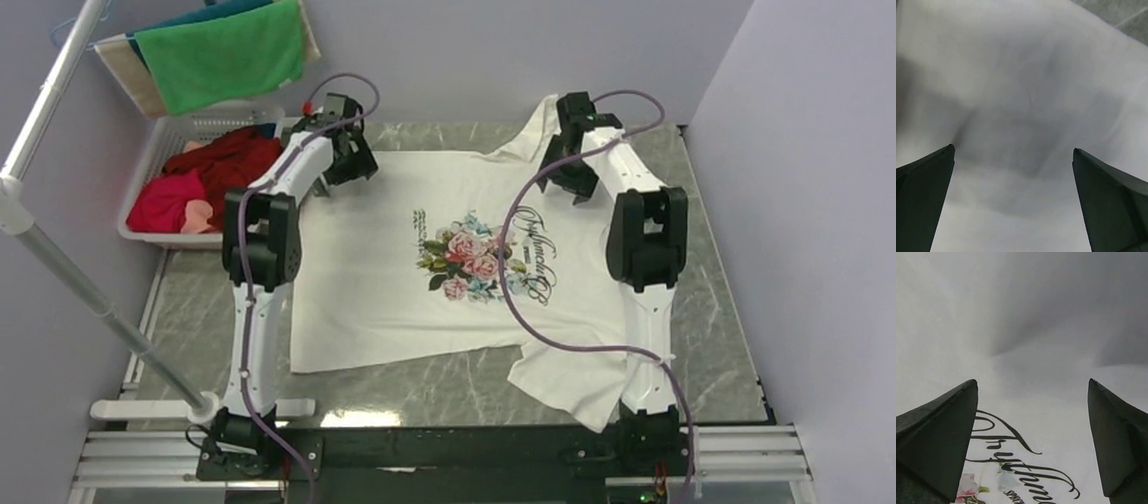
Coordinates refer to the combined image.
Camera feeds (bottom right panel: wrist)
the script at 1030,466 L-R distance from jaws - 0.3 centimeters left.
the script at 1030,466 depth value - 21.7 centimeters.
